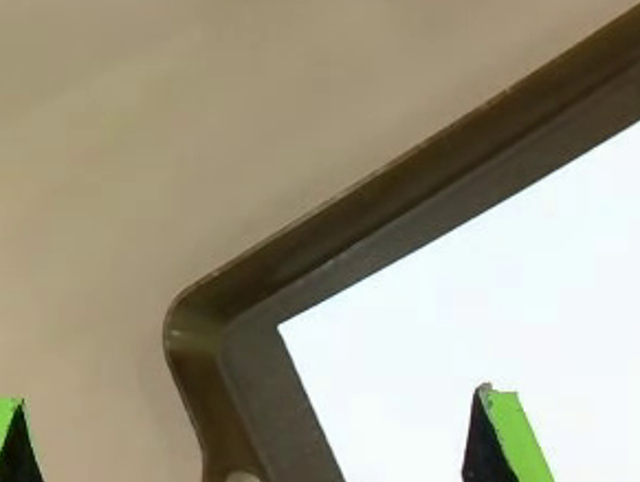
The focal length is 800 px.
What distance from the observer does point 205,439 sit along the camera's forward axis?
0.400 m

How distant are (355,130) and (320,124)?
0.076ft

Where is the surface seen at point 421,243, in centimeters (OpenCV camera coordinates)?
(5.5, 0.2, 42.6)

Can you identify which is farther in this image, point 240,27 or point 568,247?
point 240,27

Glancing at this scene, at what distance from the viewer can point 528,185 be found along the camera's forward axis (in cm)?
42.0

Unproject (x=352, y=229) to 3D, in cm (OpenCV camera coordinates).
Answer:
(1.8, -0.6, 43.3)

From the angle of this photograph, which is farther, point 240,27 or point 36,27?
point 36,27

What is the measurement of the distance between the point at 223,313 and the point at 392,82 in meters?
0.172

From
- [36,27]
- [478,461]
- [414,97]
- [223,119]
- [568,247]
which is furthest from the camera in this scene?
[36,27]

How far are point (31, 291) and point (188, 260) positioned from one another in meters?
0.115

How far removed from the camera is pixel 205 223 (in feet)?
1.571

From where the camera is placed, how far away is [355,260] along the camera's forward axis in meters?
0.433

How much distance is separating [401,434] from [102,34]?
0.368m

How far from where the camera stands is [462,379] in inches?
15.48

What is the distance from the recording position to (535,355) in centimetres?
38.7

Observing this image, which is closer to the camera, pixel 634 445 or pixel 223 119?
pixel 634 445

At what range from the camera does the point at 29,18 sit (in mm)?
601

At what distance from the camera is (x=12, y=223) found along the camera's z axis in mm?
525

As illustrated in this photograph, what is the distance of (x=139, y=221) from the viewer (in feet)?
1.619

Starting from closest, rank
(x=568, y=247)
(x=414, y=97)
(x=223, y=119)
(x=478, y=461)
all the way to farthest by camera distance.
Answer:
1. (x=478, y=461)
2. (x=568, y=247)
3. (x=414, y=97)
4. (x=223, y=119)

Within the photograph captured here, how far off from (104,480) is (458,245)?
240 mm

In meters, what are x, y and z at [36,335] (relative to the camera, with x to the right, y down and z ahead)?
(-0.181, 0.063, 0.486)

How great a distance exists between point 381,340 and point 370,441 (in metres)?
0.053
